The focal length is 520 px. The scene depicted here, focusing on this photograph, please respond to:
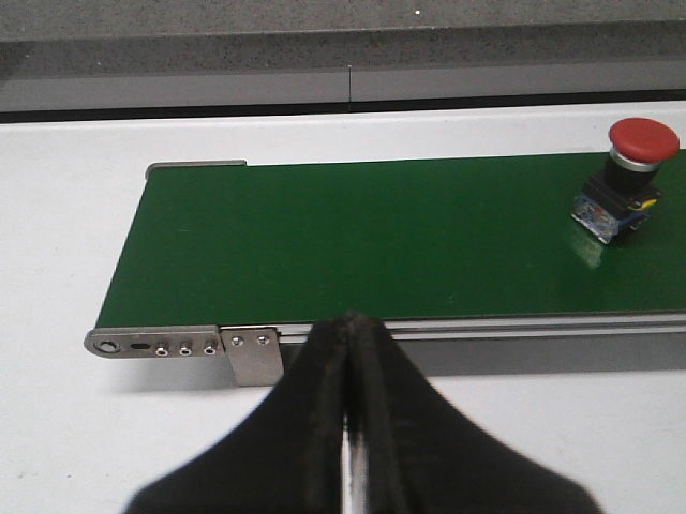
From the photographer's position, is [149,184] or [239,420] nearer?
[239,420]

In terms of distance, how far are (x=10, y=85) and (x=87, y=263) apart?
24.5cm

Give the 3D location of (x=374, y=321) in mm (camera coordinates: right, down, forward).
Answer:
(7, 19, 114)

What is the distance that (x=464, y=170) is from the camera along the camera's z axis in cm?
40.3

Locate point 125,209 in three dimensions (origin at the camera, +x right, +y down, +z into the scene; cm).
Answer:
(-19.8, -2.2, 48.0)

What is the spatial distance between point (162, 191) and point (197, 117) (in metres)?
0.21

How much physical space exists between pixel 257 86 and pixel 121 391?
1.092 feet

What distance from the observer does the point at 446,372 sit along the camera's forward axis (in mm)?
366

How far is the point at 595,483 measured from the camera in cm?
31.2

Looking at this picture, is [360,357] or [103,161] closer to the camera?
[360,357]

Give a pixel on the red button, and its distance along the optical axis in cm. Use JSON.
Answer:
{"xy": [629, 177], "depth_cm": 31.4}

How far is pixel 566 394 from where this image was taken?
351mm

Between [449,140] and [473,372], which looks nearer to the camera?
[473,372]

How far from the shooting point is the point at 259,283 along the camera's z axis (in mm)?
333

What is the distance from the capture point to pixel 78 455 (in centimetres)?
33.1

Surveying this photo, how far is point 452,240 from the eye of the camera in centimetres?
35.4

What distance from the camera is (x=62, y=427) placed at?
34.4cm
